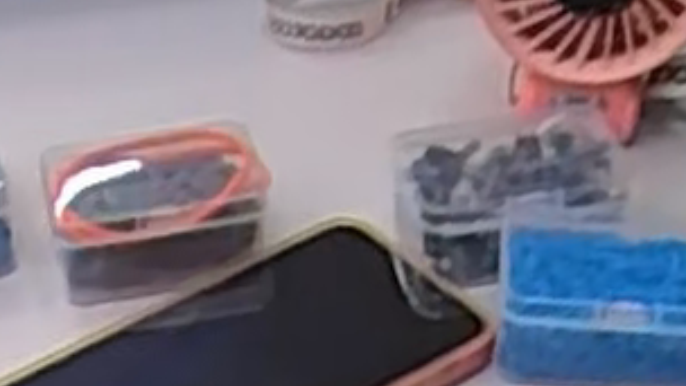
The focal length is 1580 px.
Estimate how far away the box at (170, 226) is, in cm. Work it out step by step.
Endpoints: (50, 227), (270, 184)
Physical size ≈ 7.7 cm
Apparent size = √((270 − 50)² + (227 − 184)²) = 224 px
Depth = focal length × physical size ÷ apparent size = 1580 × 7.7 ÷ 224 = 54.3 cm
